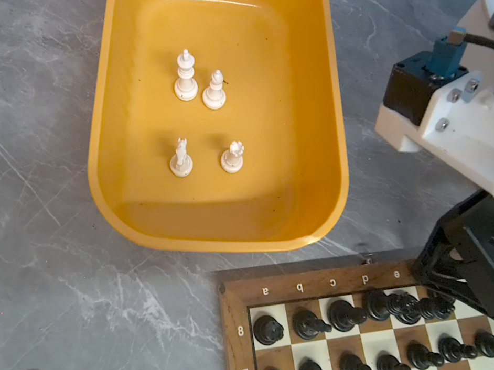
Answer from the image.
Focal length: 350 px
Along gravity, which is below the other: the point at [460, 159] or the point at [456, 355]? the point at [456, 355]
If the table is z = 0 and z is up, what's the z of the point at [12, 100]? 0.000 m
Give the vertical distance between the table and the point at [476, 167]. 0.118 m
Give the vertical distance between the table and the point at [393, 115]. 0.090 m
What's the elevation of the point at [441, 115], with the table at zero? 0.108 m
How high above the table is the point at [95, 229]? 0.000 m
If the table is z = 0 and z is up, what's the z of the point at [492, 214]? 0.120 m
